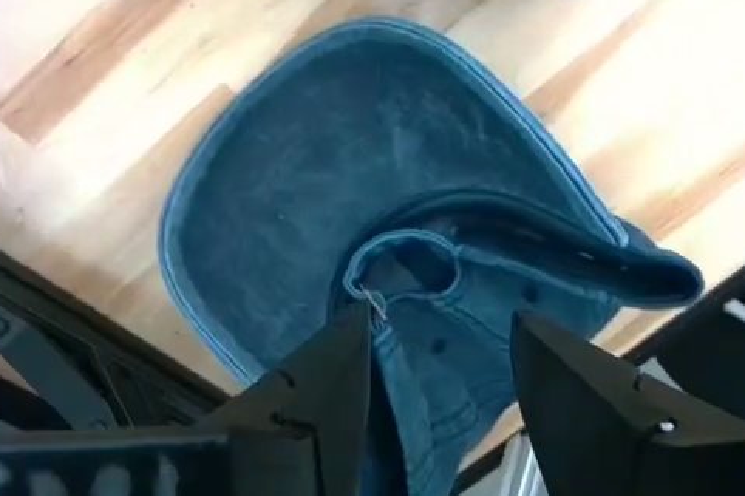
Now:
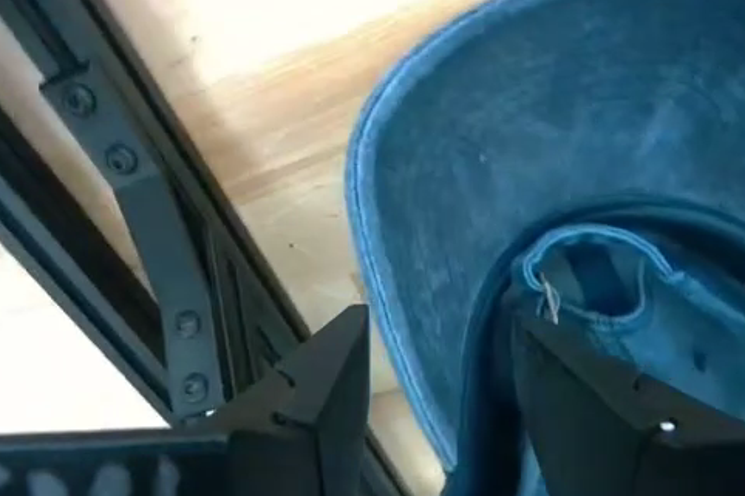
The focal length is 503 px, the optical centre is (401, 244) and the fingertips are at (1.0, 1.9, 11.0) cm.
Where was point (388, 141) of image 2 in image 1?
[190, 239]
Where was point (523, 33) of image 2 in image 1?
[268, 114]
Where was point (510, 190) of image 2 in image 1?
[316, 230]
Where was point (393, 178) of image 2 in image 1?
[208, 264]
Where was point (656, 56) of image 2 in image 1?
[370, 99]
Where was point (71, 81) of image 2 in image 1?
out of view
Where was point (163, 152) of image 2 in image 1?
[28, 307]
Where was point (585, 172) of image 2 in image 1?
[368, 194]
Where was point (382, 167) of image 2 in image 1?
[194, 260]
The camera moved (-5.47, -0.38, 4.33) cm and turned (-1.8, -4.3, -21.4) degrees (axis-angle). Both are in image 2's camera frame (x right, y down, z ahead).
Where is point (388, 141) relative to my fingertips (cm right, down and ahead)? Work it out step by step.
In image 1: (190, 239)
Lens distortion: small
Without the rotation = (190, 239) rotated by (1.8, 4.3, 21.4) degrees = (250, 156)
Shift in x = 250 - 388 = -138 px
Pixels from centre = 250 - 401 = -151 px
Depth = (focal length × move right - pixels from centre × move ahead) / shift = (503 × (-5.47) - (-151) × 4.33) / (-138) = (-2751.41 - (-653.83)) / (-138) = -2097.58 / (-138) = 15.2 cm
Right of the camera = (x - centre x) × depth / focal length = (388 - 401) × 15.2 / 503 = -0.4 cm
Down from the camera = (y - centre y) × depth / focal length = (141 - 244) × 15.2 / 503 = -3.1 cm
From the fingertips = (right, down, depth) - fingertips = (-0.4, -3.1, 15.2) - (1.0, 1.9, 11.0) = (-1.4, -5.0, 4.2) cm
Would the fingertips close on that exact spot? no
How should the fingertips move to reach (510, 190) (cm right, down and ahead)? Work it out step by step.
In image 1: (316, 230)
Lens distortion: small
Without the rotation = (316, 230) rotated by (1.8, 4.3, 21.4) degrees = (367, 192)
Shift in x = 367 - 510 = -143 px
Pixels from centre = 367 - 401 = -34 px
Depth = (focal length × move right - pixels from centre × move ahead) / shift = (503 × (-5.47) - (-34) × 4.33) / (-143) = (-2751.41 - (-147.22)) / (-143) = -2604.19 / (-143) = 18.2 cm
Right of the camera = (x - centre x) × depth / focal length = (510 - 401) × 18.2 / 503 = 3.9 cm
Down from the camera = (y - centre y) × depth / focal length = (190 - 244) × 18.2 / 503 = -2.0 cm
From the fingertips = (right, down, depth) - fingertips = (3.9, -2.0, 18.2) - (1.0, 1.9, 11.0) = (2.9, -3.9, 7.2) cm
Would the fingertips close on that exact spot? no
